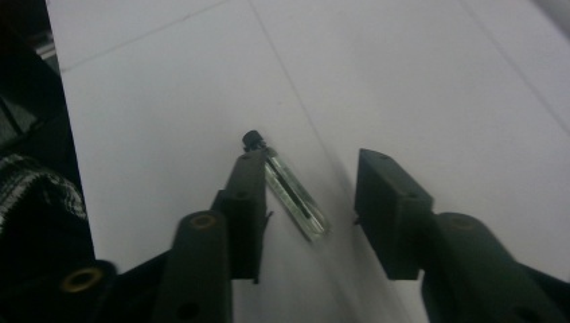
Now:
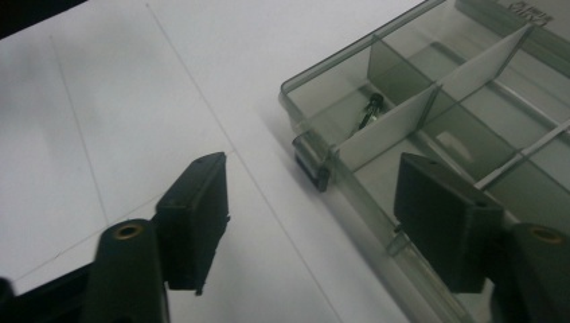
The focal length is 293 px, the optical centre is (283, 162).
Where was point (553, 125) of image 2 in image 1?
out of view
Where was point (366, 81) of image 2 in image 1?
out of view
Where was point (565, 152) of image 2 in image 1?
out of view
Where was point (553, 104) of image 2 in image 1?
out of view
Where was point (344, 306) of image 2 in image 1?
[546, 89]
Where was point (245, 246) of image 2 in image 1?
[420, 25]
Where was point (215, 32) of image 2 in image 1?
out of view
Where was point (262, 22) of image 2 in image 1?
out of view
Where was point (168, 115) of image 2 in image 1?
out of view
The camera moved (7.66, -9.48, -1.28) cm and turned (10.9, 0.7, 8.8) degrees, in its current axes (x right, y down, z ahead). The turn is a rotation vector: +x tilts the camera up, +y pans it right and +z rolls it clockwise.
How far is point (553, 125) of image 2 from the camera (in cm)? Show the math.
Match in image 1: out of view, so can't triangulate
Depth by eye: about 16.9 cm
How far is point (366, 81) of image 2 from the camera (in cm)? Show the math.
Match in image 1: out of view, so can't triangulate
Depth by eye: about 19.8 cm
